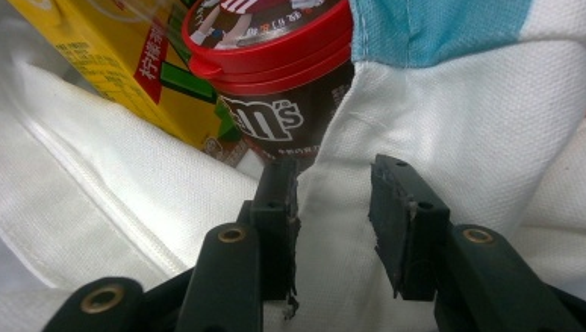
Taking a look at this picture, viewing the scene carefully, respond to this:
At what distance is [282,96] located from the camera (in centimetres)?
10.2

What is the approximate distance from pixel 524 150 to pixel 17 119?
0.20 metres

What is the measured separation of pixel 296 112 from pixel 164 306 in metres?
0.07

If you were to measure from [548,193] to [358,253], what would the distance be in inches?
2.63

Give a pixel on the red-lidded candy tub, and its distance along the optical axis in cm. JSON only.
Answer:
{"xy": [274, 59], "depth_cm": 9.2}

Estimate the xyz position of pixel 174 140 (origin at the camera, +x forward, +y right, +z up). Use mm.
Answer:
(131, -46, 10)

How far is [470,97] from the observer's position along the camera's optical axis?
8.3 centimetres

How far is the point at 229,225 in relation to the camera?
7.1cm

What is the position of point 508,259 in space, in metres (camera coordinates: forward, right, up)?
(0.060, 0.040, -0.018)

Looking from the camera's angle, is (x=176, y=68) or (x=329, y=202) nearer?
(x=329, y=202)

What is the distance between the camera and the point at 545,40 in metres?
0.07

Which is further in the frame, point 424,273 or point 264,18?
point 264,18

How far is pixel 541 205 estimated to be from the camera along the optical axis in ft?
0.34

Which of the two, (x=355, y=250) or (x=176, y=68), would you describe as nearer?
(x=355, y=250)

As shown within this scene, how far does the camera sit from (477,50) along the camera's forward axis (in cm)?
8.0

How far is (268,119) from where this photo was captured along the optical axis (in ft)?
0.36

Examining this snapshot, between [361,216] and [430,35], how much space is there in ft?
0.18

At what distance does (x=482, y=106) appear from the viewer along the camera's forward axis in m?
0.08
